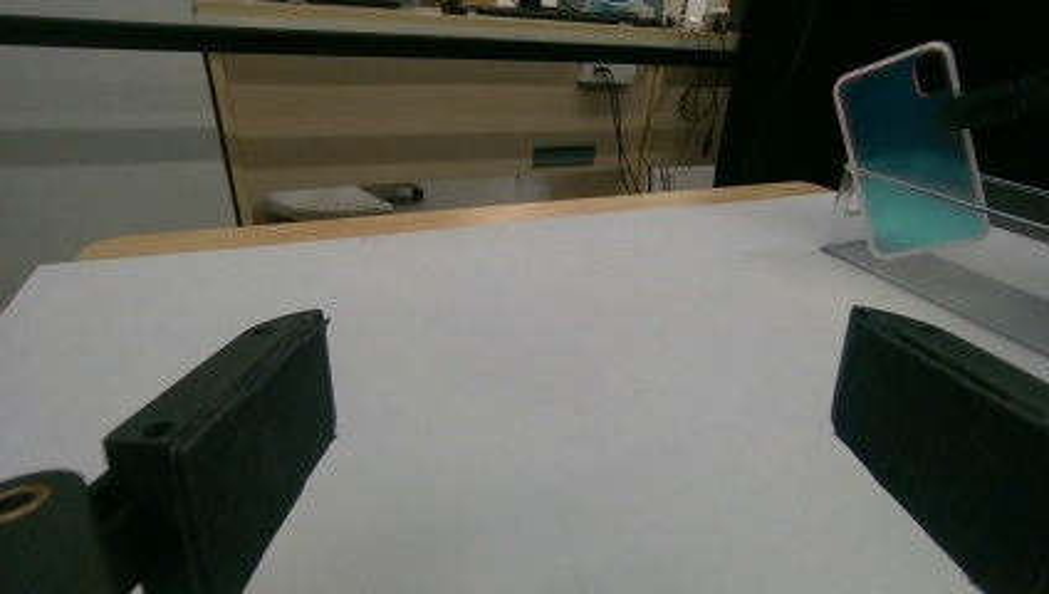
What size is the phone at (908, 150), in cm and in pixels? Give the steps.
Physical size ≈ 14.3 cm
Edge pixels: (888, 57), (930, 247)
Size in pixels = √((930 − 888)² + (247 − 57)²) = 195 px
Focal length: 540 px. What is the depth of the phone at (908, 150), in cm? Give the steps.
Depth = focal length × physical size ÷ size in pixels = 540 × 14.3 ÷ 195 = 39.6 cm
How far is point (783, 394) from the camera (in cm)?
27.4
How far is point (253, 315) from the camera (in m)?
0.306
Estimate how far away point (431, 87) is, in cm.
136.7
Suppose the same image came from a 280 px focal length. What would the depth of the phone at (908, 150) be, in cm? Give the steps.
Depth = focal length × physical size ÷ size in pixels = 280 × 14.3 ÷ 195 = 20.5 cm
